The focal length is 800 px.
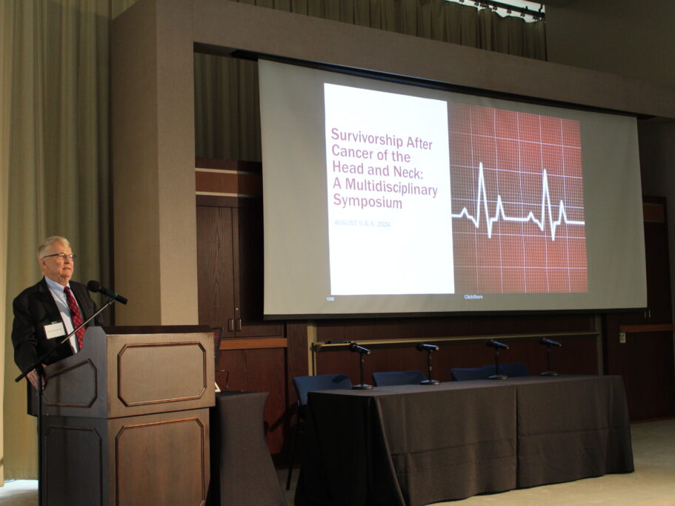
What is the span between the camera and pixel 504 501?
4.57 metres

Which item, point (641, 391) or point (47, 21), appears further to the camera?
point (641, 391)

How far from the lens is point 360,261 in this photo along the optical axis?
6.49 metres

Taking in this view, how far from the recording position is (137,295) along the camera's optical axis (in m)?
5.84

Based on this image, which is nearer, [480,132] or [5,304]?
[5,304]

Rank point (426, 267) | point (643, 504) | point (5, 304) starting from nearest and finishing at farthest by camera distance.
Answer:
1. point (643, 504)
2. point (5, 304)
3. point (426, 267)

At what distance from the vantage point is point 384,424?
4.38 meters

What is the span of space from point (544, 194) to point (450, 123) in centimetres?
125

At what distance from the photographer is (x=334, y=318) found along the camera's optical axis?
21.4 ft

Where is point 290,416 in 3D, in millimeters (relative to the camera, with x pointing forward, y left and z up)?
(6299, 371, -1280)

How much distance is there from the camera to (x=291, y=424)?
630 cm

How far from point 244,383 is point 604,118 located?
472 cm

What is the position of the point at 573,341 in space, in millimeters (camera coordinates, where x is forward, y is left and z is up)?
(7975, -2352, -877)

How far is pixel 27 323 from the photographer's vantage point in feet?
13.3

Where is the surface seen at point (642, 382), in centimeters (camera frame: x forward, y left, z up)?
(836, -319, -135)

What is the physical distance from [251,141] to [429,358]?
3.15 m

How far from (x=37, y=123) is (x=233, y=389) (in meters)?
2.48

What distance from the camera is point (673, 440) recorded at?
22.8 ft

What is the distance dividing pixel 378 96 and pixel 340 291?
1.71 meters

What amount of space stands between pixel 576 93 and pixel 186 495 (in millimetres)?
5983

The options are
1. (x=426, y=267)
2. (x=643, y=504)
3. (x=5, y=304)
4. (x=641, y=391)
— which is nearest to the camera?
(x=643, y=504)

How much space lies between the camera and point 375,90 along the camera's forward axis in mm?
6793

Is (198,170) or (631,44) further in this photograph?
(631,44)
